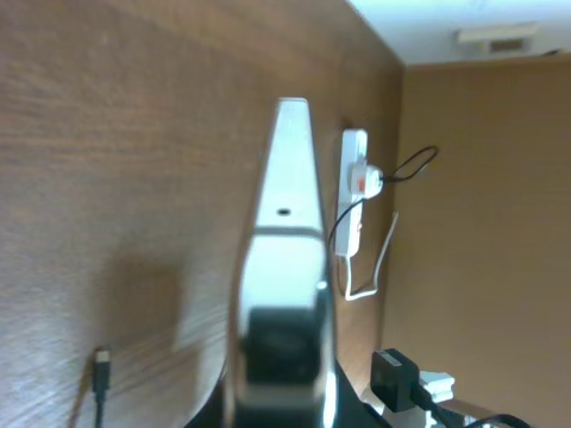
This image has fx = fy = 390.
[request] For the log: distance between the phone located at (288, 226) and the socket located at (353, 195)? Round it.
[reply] 56 cm
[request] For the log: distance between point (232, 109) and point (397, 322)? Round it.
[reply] 84 cm
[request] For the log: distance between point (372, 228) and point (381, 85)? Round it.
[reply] 30 cm
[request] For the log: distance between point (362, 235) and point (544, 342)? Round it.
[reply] 49 cm
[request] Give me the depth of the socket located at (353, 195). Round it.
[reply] 62 cm
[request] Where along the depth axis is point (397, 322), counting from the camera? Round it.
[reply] 102 cm
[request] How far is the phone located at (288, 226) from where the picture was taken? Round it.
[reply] 7 cm
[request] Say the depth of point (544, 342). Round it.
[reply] 84 cm
